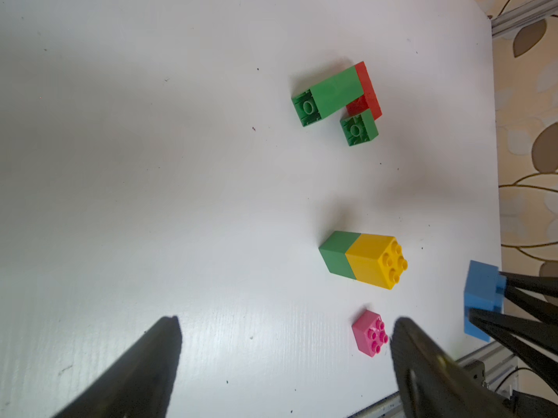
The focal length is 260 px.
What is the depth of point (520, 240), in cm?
61.5
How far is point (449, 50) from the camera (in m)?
0.50
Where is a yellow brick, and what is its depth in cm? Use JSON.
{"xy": [377, 260], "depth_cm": 22.5}
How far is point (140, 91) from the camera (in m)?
0.19
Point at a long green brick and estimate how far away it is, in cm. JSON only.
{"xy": [327, 96], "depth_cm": 26.2}
